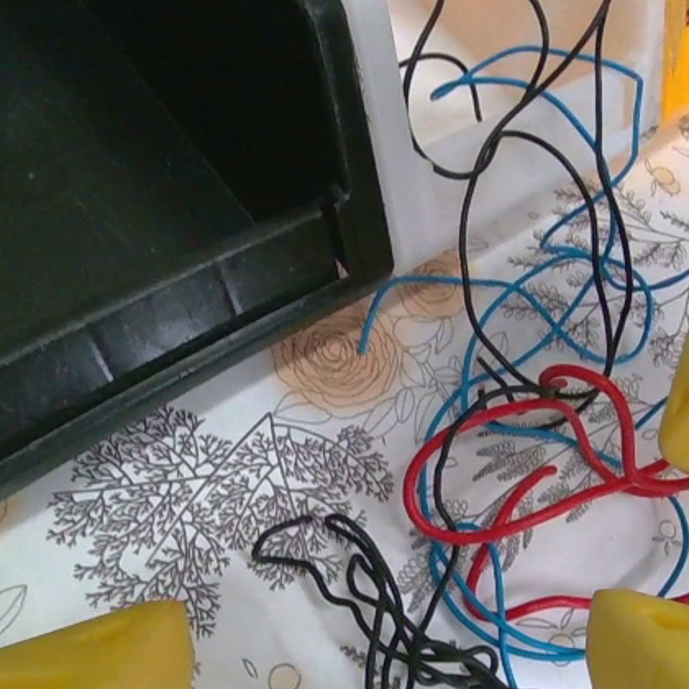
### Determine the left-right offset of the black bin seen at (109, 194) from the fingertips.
left by 3.2 in

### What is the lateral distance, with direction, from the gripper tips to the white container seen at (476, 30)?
right by 1.5 in

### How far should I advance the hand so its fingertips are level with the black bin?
5.0 in

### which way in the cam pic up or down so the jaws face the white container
up

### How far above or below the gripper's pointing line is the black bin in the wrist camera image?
up by 1.7 in

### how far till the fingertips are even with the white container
8.4 in

